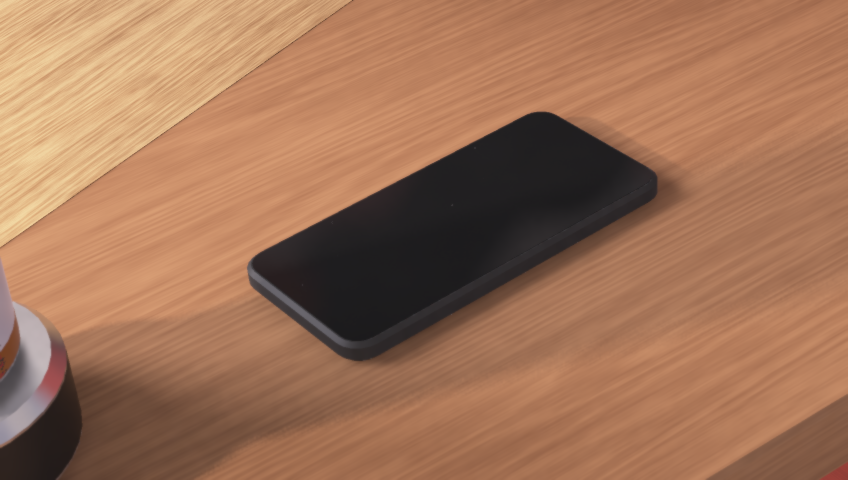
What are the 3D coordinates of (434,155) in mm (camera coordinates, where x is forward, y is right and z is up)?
(725, 4, 32)

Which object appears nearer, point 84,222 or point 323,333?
point 323,333

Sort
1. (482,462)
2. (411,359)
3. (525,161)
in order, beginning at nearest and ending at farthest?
(482,462) → (411,359) → (525,161)

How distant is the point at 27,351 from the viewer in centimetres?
59.3

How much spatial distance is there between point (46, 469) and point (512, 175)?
20.6 centimetres

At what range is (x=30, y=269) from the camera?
687mm

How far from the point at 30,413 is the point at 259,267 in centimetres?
11.6

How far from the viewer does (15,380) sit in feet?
1.910

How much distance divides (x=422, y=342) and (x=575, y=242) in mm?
71

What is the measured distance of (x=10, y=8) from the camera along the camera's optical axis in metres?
0.843

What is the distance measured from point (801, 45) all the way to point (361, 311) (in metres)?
0.236

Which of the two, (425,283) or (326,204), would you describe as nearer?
(425,283)

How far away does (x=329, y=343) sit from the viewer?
634mm

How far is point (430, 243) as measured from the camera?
0.667 metres

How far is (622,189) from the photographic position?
683mm

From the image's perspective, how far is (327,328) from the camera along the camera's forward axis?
2.079ft

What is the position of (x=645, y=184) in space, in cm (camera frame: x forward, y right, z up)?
(68.5, 7.9, 2.0)
